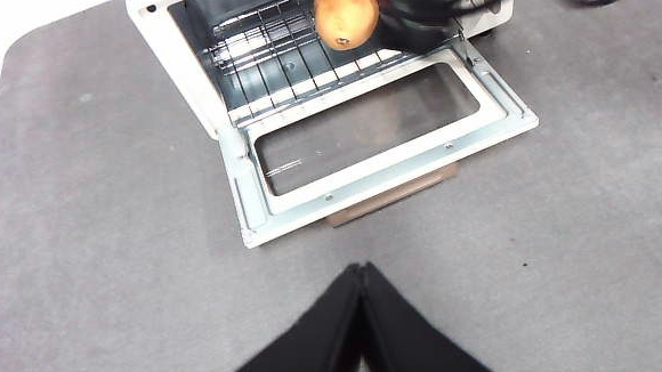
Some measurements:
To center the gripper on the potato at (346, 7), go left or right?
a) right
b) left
b) left
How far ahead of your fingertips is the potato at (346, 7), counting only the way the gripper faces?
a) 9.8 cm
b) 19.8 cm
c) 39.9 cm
c) 39.9 cm
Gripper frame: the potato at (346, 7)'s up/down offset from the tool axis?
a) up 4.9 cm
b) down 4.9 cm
a) up 4.9 cm
